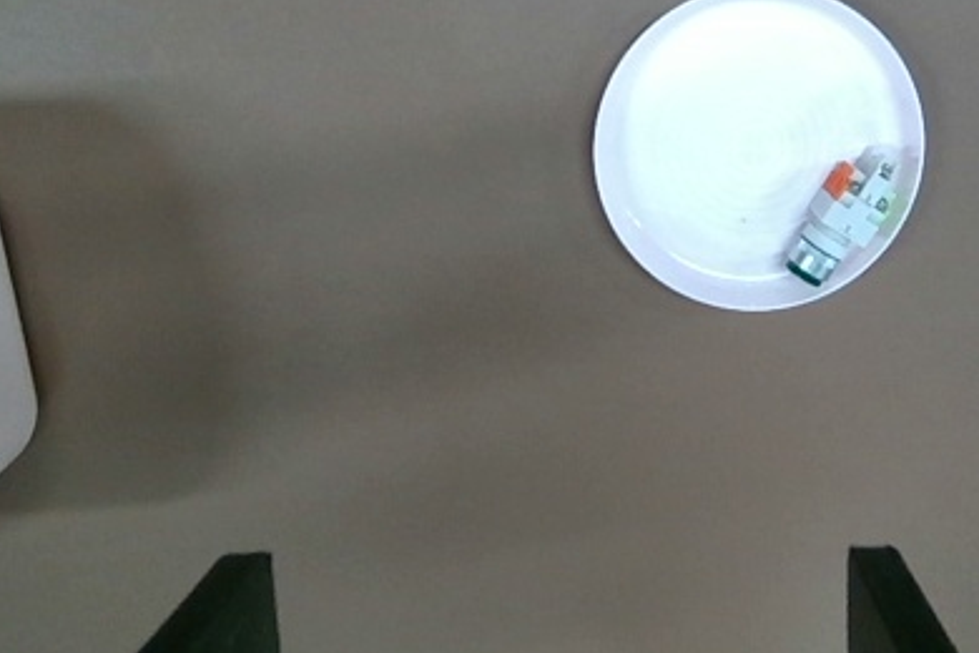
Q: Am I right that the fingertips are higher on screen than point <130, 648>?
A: yes
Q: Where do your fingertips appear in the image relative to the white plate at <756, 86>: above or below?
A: below
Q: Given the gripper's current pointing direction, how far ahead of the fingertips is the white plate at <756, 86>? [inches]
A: approx. 15.7 inches
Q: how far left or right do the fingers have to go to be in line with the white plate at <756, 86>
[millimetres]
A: right: 89 millimetres
